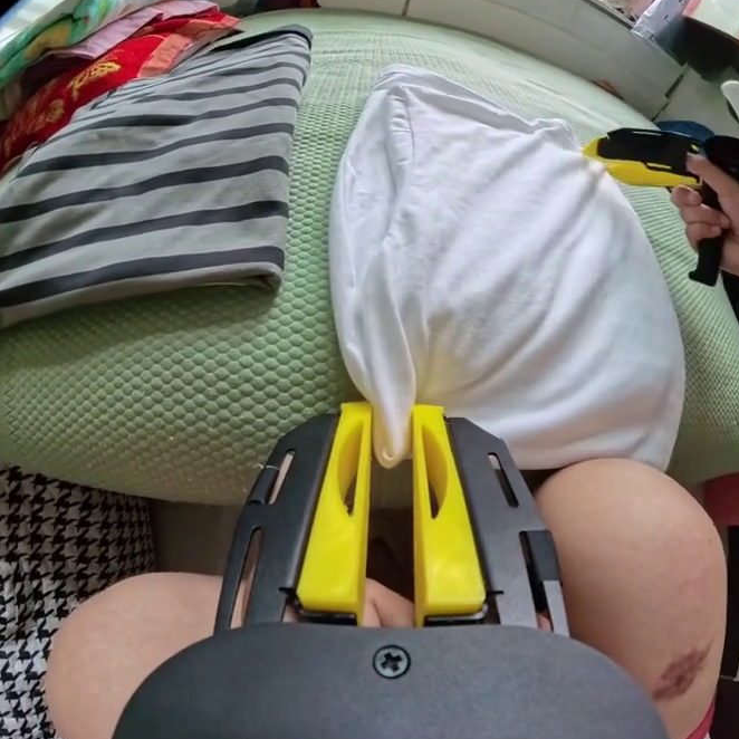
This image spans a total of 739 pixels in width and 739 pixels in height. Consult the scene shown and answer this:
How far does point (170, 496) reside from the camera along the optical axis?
0.210 m

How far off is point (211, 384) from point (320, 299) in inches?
3.57

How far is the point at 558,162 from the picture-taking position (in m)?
0.328

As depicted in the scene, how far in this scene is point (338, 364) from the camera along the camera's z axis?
0.201 metres

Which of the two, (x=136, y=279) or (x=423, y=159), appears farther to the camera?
(x=423, y=159)

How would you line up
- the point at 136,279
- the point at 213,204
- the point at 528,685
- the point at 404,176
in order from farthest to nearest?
1. the point at 404,176
2. the point at 213,204
3. the point at 136,279
4. the point at 528,685

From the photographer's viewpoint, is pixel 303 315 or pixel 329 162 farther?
pixel 329 162

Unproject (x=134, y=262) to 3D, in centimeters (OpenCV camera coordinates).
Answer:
(-16.0, -7.9, 17.8)

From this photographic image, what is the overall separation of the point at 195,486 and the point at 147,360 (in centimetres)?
9.6

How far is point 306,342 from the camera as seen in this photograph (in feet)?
0.668

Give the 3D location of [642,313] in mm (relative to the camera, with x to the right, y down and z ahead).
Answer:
(262, -67, 234)

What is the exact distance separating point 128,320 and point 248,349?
0.098m

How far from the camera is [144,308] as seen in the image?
0.194 meters

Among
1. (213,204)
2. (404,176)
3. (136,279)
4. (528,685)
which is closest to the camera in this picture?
(528,685)

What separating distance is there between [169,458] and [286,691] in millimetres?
203

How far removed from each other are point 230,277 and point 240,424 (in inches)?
3.71

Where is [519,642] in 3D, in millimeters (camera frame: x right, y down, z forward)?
(27, 49, 39)

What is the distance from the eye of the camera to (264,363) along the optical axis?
0.197m

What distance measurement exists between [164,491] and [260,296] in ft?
0.545

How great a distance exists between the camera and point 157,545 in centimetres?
55.4

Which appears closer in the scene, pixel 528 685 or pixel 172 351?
pixel 528 685

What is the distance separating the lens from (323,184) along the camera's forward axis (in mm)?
249

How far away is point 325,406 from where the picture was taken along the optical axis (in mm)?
193
